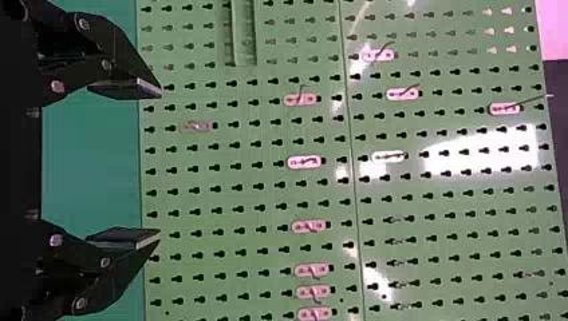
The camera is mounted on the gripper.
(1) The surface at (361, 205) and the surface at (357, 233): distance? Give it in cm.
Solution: 6.9 centimeters
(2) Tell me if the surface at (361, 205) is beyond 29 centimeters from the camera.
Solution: Yes
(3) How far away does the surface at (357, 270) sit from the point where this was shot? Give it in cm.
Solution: 69.5 centimeters
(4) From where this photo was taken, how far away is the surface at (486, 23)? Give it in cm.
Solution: 74.0 centimeters
